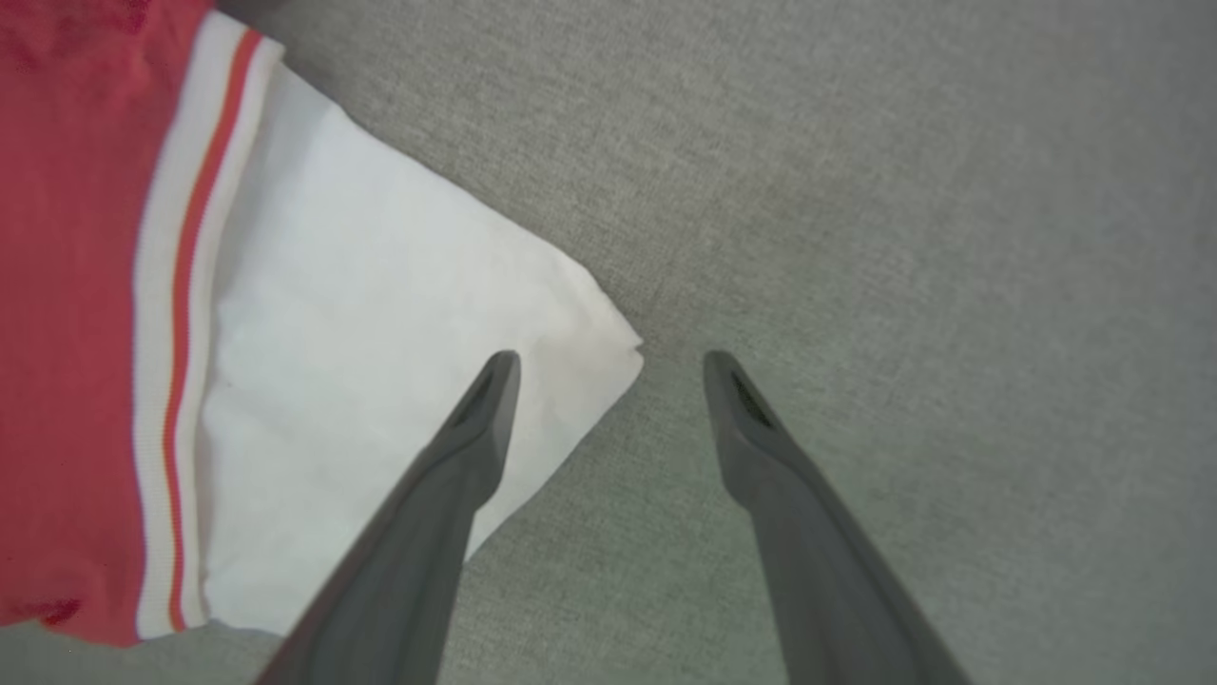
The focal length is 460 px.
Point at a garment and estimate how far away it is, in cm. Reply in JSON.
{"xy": [382, 282], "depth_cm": 12.3}
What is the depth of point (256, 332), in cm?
12.1
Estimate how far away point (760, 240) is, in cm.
13.3
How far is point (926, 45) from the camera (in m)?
0.14
